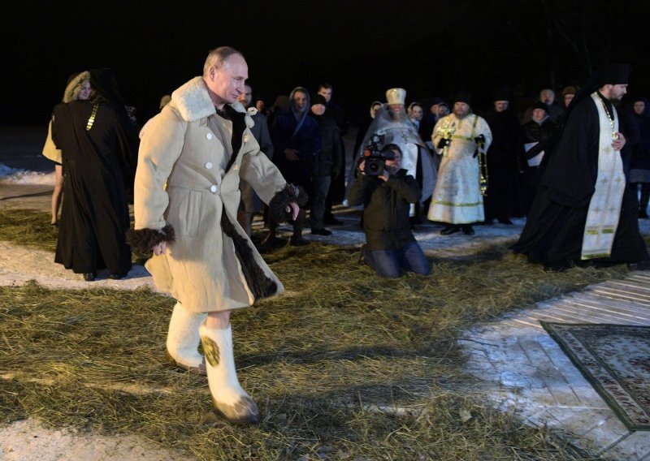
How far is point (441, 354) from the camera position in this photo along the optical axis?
4.49 m

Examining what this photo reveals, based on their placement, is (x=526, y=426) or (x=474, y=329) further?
(x=474, y=329)

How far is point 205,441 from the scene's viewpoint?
3.24 metres

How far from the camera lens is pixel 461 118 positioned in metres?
8.45

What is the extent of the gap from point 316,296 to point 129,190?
2.79 meters

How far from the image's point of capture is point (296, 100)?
8.11m

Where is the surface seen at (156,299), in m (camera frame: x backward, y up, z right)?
(-5.49, -0.54, -1.30)

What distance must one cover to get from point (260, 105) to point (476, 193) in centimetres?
329

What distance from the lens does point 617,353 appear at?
4.57 meters

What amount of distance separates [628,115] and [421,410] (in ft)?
15.5

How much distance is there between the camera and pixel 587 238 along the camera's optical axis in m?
6.71

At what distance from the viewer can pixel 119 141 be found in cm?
618

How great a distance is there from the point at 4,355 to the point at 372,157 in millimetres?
3549

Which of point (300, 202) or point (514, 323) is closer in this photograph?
point (300, 202)

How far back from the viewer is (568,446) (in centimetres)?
329

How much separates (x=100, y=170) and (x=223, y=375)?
3.26m

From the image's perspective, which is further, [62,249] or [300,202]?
[62,249]

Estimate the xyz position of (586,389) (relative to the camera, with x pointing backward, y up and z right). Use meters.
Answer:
(-3.99, -0.89, 1.47)

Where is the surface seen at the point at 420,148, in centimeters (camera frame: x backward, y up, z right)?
(-827, 95, 111)

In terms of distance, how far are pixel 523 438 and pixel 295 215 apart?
159 centimetres

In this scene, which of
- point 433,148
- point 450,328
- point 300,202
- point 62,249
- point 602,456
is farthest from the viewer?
point 433,148

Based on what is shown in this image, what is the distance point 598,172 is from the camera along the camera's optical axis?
6688 millimetres

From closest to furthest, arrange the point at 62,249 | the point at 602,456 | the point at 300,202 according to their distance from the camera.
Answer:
1. the point at 602,456
2. the point at 300,202
3. the point at 62,249
